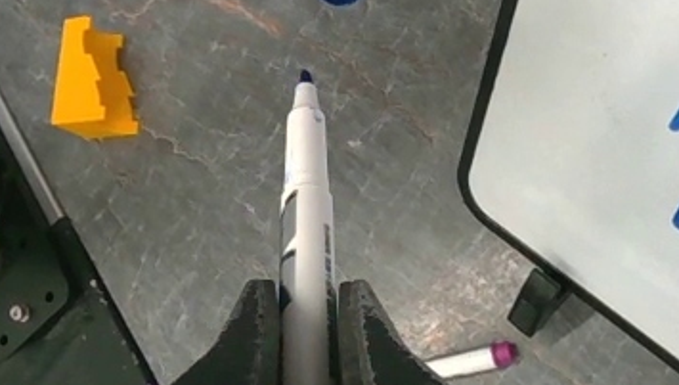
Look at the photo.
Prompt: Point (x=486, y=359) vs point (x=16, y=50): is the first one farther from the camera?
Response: no

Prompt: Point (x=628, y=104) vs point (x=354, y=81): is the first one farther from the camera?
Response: no

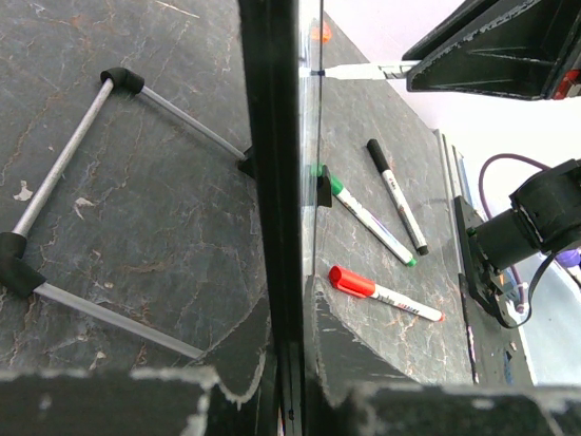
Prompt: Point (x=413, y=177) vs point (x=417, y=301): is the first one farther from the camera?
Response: yes

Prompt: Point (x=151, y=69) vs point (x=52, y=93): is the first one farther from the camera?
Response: yes

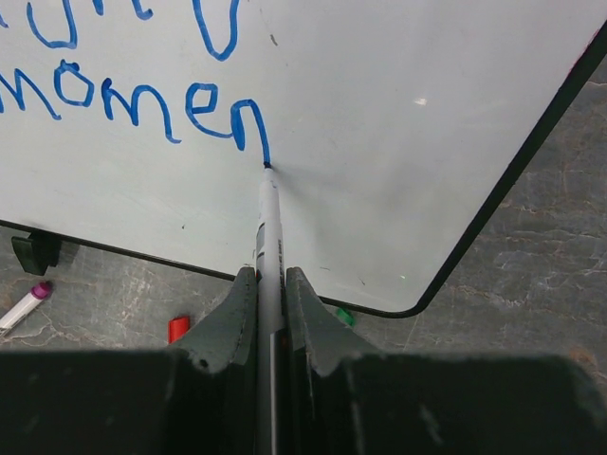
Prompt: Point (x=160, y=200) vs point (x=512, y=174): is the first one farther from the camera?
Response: yes

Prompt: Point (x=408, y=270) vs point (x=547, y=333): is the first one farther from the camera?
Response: no

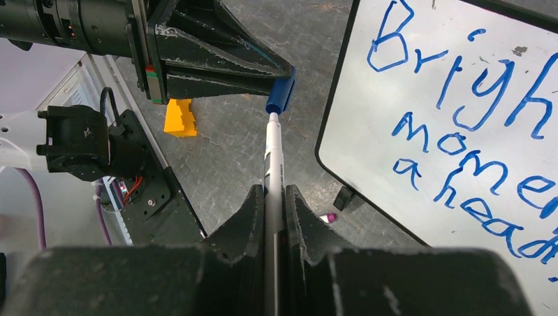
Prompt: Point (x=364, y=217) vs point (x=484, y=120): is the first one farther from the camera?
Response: yes

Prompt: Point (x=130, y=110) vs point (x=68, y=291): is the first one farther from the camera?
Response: yes

